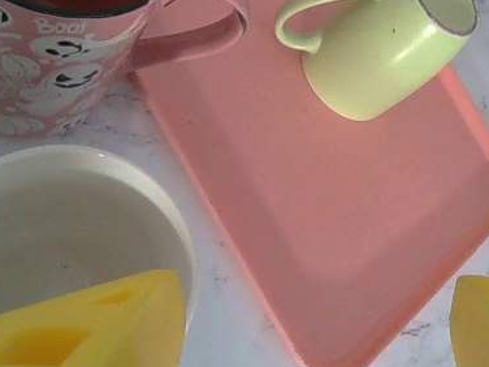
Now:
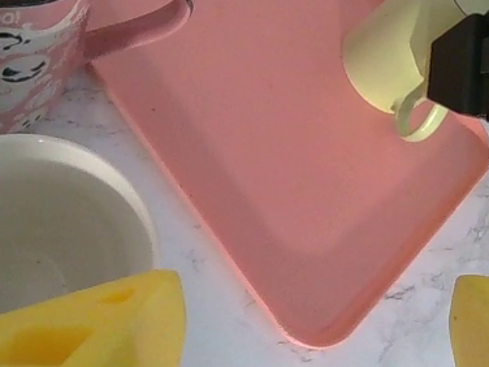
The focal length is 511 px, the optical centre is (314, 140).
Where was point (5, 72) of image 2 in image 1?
[59, 78]
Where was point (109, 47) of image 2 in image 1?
[157, 58]
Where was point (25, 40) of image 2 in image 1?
[84, 50]
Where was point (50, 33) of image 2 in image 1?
[108, 44]
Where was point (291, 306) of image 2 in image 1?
[309, 334]
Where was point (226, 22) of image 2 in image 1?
[267, 40]
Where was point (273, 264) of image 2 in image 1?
[294, 289]
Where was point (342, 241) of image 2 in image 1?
[363, 271]
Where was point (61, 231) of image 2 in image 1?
[94, 240]
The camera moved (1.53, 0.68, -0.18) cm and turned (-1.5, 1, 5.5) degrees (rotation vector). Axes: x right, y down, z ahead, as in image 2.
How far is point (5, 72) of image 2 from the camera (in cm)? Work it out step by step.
Same point in image 1: (59, 78)
Lens distortion: small
Without the rotation = (59, 78) rotated by (1.5, -1, -5.5) degrees = (42, 89)
Shift in x = 42 − 5 = 37 px
Pixels from centre = 42 − 314 = -272 px
Depth = (focal length × move right − pixels from centre × move ahead) ÷ shift = (511 × 1.53 − (-272) × (-0.18)) ÷ 37 = (781.83 − 48.96) ÷ 37 = 732.87 ÷ 37 = 19.8 cm
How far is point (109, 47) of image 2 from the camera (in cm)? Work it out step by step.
Same point in image 1: (157, 58)
Lens distortion: small
Without the rotation = (157, 58) rotated by (1.5, -1, -5.5) degrees = (139, 60)
Shift in x = 139 − 109 = 30 px
Pixels from centre = 139 − 314 = -175 px
Depth = (focal length × move right − pixels from centre × move ahead) ÷ shift = (511 × 1.53 − (-175) × (-0.18)) ÷ 30 = (781.83 − 31.5) ÷ 30 = 750.33 ÷ 30 = 25.0 cm
